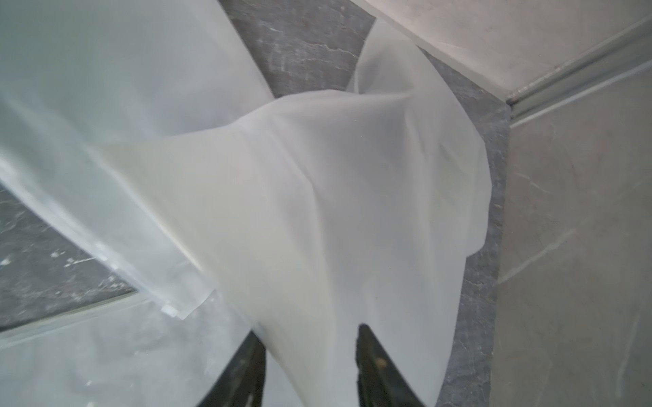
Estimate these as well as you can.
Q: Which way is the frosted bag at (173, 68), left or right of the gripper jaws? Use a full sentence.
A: The frosted bag at (173, 68) lies to the gripper's left.
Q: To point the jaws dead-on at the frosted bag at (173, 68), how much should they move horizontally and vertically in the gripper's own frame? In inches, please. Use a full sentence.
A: To line the gripper up with the frosted bag at (173, 68) in its own frame, it should move 3.9 inches to the left and 3.8 inches up.
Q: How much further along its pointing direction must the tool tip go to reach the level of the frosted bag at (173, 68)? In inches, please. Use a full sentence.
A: Along where the gripper points, the separation between its tips and the frosted bag at (173, 68) is 4.6 inches.
